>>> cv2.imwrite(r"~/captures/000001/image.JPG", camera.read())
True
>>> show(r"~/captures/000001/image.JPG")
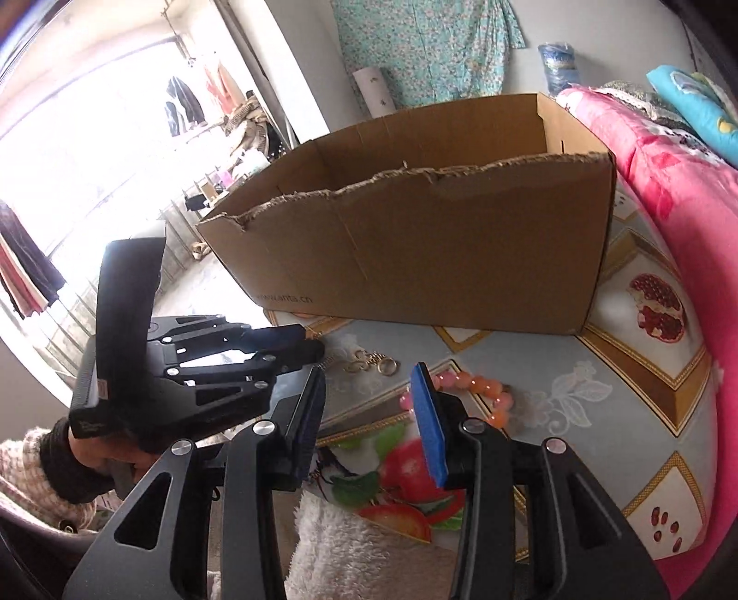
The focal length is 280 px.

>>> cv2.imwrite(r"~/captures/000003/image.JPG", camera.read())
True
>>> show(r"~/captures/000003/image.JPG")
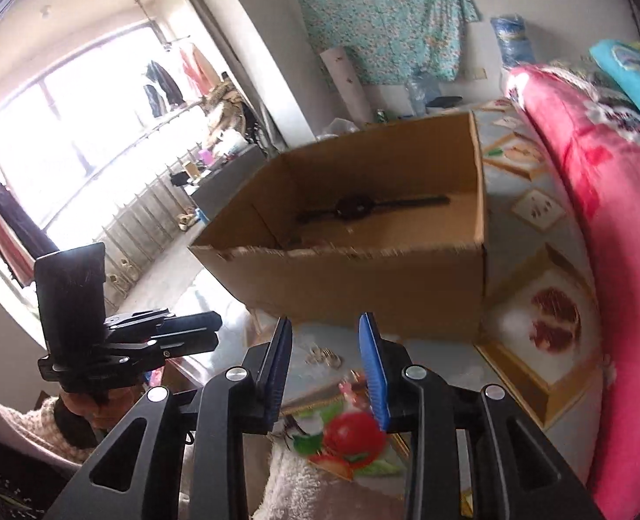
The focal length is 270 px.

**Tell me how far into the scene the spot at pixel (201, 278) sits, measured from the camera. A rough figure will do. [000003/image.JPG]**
That's 47 cm.

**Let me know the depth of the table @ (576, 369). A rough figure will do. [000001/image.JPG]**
Somewhere near 13 cm.

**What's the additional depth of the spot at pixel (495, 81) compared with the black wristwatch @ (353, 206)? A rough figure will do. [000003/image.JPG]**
Looks like 97 cm.

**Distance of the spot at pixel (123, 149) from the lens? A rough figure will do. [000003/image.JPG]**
Maybe 184 cm.

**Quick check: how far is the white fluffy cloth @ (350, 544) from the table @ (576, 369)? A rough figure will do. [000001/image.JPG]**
Roughly 16 cm.

